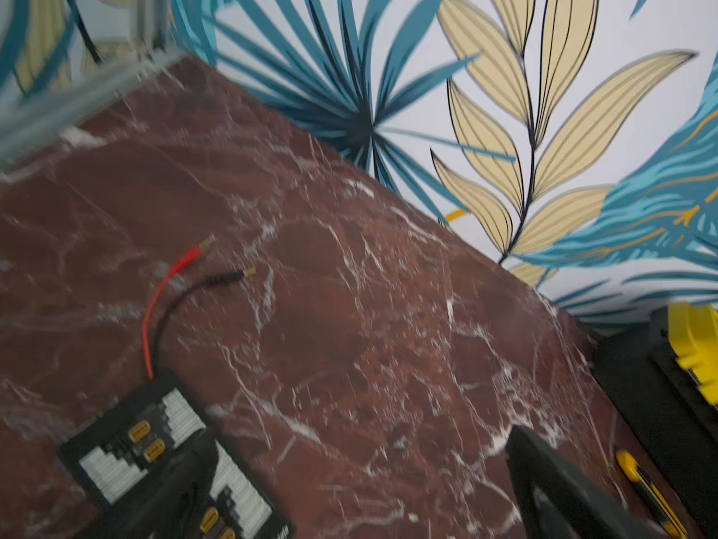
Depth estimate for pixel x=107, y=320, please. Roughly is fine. Around 23 centimeters.
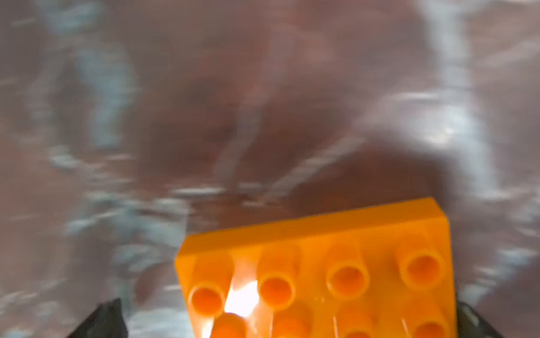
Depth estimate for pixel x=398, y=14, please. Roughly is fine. Around 7 centimeters.
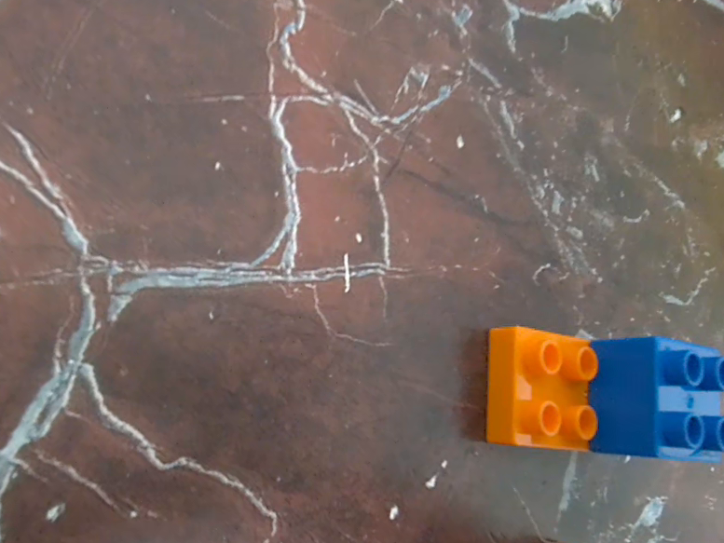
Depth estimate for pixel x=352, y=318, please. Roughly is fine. Around 17 centimeters.
